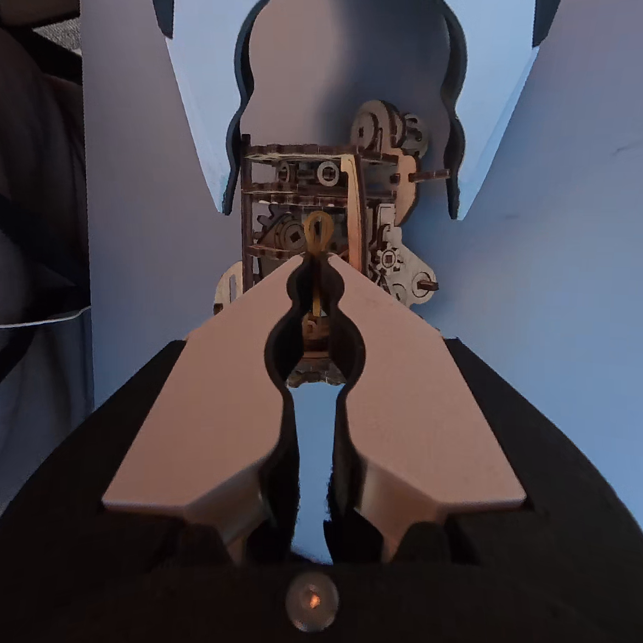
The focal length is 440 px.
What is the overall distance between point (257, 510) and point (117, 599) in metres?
0.03

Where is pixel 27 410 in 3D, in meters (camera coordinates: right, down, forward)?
(-0.175, 0.052, 0.265)

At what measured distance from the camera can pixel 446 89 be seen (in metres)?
0.14

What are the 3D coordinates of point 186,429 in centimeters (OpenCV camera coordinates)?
(-2.3, 1.8, 7.7)

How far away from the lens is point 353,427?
3.03 inches

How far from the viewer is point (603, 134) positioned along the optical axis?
0.17 metres

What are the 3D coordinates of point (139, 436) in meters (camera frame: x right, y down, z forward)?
(-0.031, 0.019, 0.076)

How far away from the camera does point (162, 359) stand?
92mm

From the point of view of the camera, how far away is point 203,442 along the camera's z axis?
0.07 meters

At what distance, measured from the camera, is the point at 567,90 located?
0.17m

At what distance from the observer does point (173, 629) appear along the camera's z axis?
5.0cm

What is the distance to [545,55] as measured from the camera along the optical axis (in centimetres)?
16.9

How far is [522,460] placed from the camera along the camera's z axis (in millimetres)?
72
